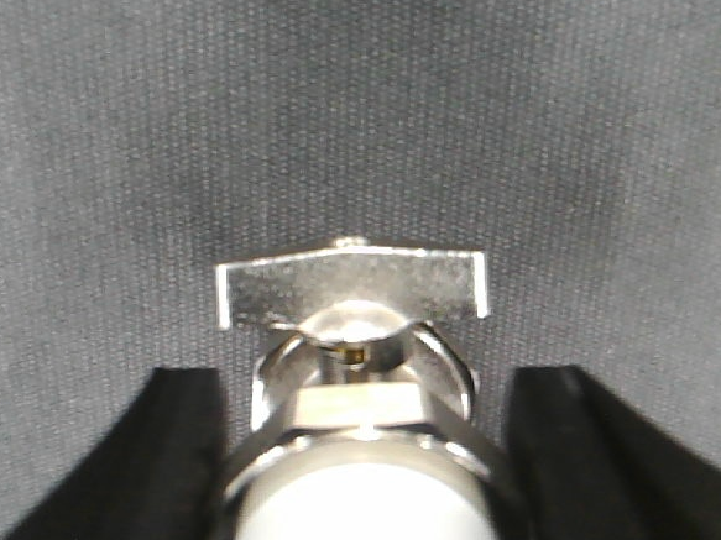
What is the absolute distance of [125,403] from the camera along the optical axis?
171 mm

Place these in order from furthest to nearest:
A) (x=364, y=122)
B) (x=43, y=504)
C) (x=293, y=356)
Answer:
(x=364, y=122) → (x=293, y=356) → (x=43, y=504)

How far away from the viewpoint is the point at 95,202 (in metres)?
0.16

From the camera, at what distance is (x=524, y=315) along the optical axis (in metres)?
0.15

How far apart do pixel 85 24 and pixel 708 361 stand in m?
0.17

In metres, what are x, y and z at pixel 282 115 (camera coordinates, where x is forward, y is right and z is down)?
(0.146, -0.019, -0.037)

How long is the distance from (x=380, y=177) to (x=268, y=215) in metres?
0.03

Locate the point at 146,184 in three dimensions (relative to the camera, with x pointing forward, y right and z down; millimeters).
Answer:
(155, -54, -22)

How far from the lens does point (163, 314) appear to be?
0.535 ft

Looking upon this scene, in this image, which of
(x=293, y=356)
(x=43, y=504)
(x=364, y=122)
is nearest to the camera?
(x=43, y=504)

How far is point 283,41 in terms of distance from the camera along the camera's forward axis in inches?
5.58

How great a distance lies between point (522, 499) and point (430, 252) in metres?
0.04

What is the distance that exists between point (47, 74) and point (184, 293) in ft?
0.21

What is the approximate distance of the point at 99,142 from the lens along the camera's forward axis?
0.15 meters

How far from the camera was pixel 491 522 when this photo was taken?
3.37 inches

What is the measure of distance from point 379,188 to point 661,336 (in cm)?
8.0

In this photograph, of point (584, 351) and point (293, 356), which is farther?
point (584, 351)

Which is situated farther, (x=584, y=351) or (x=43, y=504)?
(x=584, y=351)

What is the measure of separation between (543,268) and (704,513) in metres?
0.09

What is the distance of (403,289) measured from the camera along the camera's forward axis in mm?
107

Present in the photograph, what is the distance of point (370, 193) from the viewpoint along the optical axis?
0.15m

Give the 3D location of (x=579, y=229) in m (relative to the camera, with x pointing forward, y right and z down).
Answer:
(0.148, 0.053, -0.010)

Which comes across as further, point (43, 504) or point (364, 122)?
point (364, 122)
